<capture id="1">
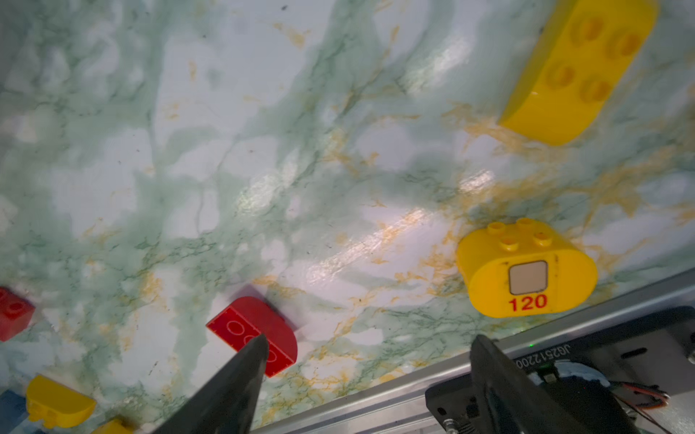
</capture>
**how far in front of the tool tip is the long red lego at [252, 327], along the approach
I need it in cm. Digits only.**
6.0

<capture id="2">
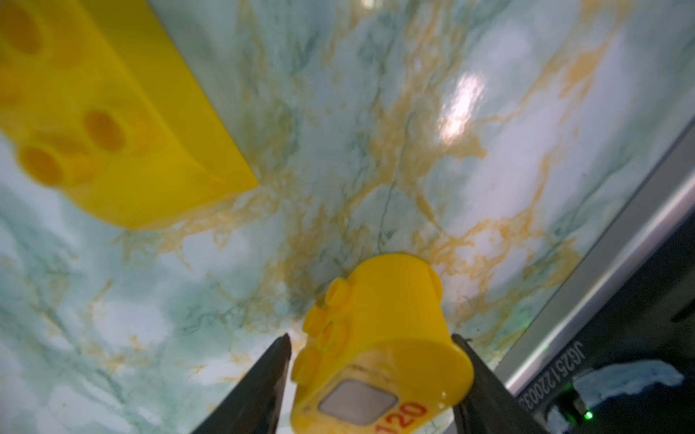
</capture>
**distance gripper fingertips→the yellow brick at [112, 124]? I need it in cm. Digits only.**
9.4

